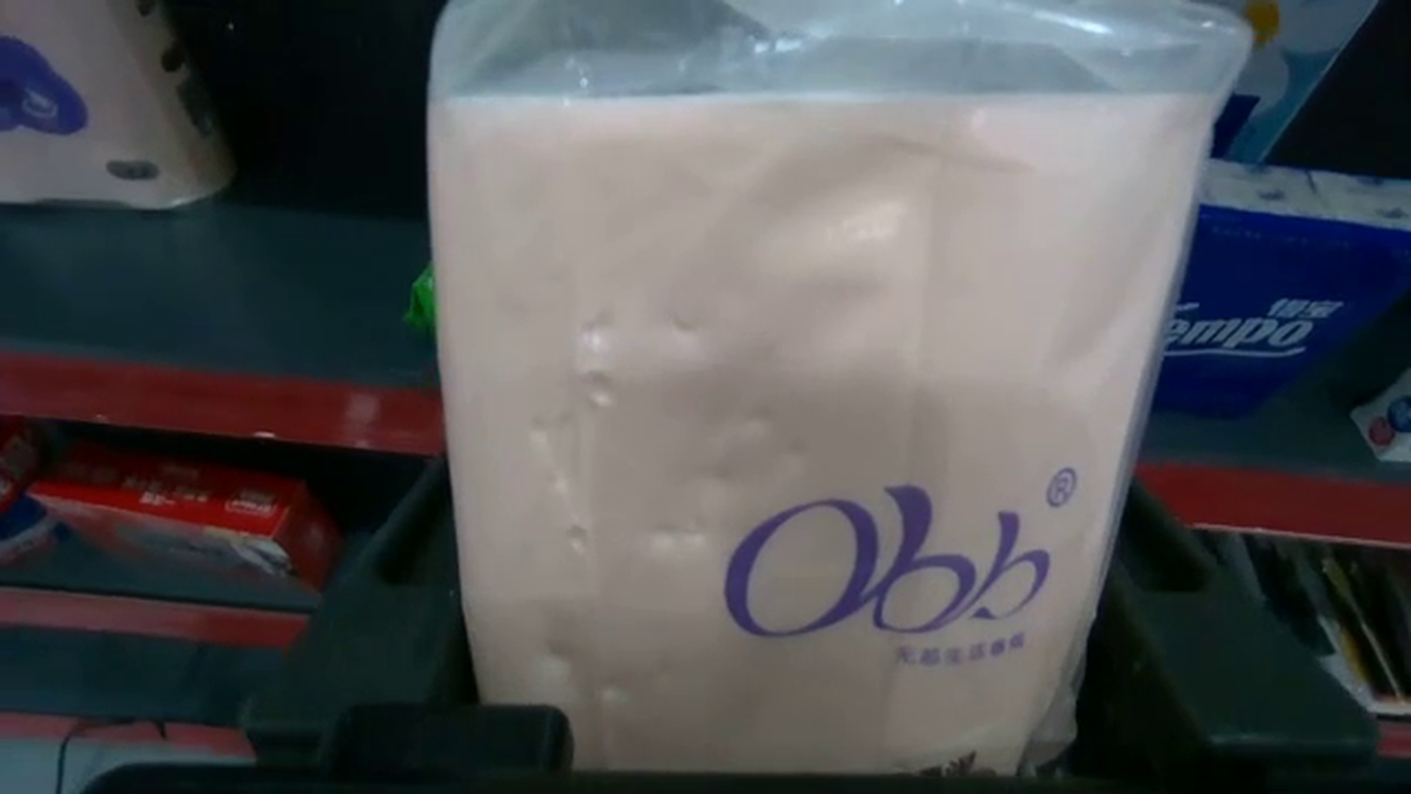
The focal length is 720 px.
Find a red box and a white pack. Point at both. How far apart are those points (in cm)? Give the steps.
Red box: at (217, 517), depth ≈ 68.2 cm
White pack: at (810, 217), depth ≈ 6.0 cm
Difference in the image plane ≈ 48.7 cm
Depth difference = 68.2 - 6.0 = 62.2 cm
Total distance = √(difference in the image plane² + depth difference²) = √(48.7² + 62.2²) = 79.0 cm
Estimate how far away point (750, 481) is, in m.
0.066
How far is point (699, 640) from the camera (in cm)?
7.2
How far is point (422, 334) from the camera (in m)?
0.438
